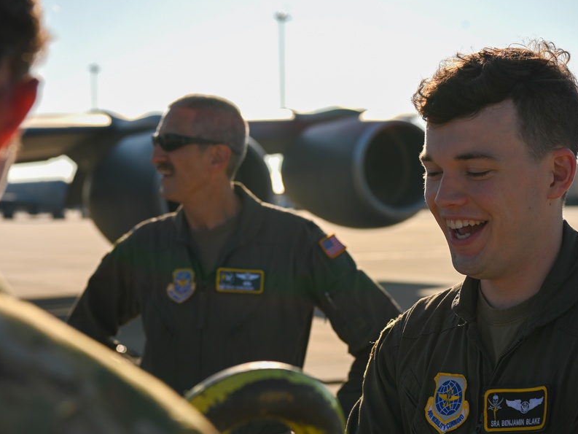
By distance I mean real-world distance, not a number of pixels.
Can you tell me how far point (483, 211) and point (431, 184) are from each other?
17cm

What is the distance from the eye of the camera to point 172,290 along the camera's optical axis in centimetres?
336

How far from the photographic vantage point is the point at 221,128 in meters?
3.84

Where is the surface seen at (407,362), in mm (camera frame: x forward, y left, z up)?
(2064, -302, -372)

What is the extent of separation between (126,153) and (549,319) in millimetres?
6827

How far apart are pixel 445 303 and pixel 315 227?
54.2 inches

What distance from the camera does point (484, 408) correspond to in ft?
6.01

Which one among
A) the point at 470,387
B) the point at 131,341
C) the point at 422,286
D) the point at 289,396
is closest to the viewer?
the point at 289,396

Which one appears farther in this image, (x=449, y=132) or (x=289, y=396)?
(x=449, y=132)

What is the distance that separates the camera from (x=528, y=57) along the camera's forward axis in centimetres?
201

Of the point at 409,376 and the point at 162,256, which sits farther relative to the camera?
the point at 162,256

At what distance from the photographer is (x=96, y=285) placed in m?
3.43

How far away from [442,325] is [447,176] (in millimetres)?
386

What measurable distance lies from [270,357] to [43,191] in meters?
46.8

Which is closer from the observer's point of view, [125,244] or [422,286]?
[125,244]

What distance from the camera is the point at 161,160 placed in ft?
12.5

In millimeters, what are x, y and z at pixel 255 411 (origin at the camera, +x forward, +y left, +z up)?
(963, 40, -231)

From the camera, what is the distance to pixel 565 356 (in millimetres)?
1771

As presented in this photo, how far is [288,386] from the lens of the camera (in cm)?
95

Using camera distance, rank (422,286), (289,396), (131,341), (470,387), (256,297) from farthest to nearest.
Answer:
1. (422,286)
2. (131,341)
3. (256,297)
4. (470,387)
5. (289,396)

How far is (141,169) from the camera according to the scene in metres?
7.98

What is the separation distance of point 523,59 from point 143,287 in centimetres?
199

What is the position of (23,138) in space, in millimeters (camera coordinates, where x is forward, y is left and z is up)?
(10131, 3326, 987)
